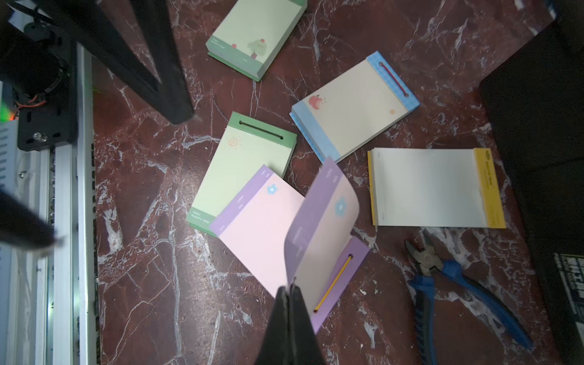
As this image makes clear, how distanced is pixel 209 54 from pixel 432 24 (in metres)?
0.345

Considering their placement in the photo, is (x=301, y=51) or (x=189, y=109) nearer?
(x=189, y=109)

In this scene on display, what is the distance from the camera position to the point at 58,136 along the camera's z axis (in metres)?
0.283

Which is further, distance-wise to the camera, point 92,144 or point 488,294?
point 92,144

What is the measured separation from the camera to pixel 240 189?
25.4cm

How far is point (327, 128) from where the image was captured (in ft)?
0.878

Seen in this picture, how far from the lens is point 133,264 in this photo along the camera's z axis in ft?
0.829

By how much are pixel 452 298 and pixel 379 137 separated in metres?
0.198

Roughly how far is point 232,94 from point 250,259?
21.5 cm

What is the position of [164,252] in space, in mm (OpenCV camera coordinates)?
(-153, 85, 255)

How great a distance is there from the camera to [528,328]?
0.231 metres

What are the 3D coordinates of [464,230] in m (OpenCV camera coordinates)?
(0.219, 0.059, 0.254)

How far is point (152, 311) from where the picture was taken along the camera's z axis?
242 mm

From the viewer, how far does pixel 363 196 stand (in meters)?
0.265

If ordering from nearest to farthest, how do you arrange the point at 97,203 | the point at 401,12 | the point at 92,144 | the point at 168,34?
the point at 168,34, the point at 97,203, the point at 92,144, the point at 401,12

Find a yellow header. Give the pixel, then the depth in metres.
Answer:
[489,189], 0.247 metres

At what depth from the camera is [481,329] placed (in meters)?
0.232

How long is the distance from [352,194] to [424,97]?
247mm
